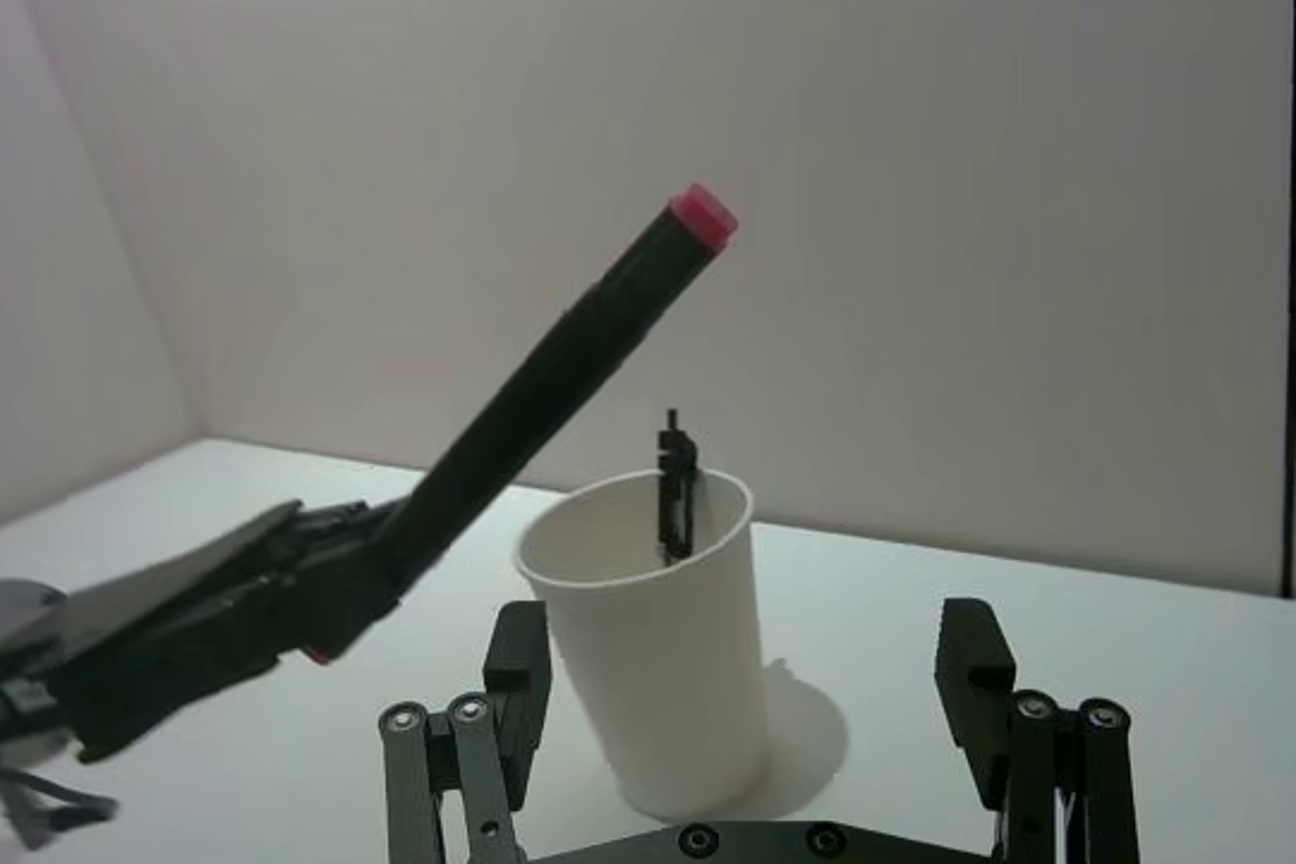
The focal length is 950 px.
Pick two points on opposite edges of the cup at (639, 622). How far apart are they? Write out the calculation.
Real span ≈ 13.0 cm
Edges: (631, 475), (650, 814)
Span in pixels = √((650 - 631)² + (814 - 475)²) = 340 px
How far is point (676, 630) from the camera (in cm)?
31.3
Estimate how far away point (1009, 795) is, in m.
0.137
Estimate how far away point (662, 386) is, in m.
0.582
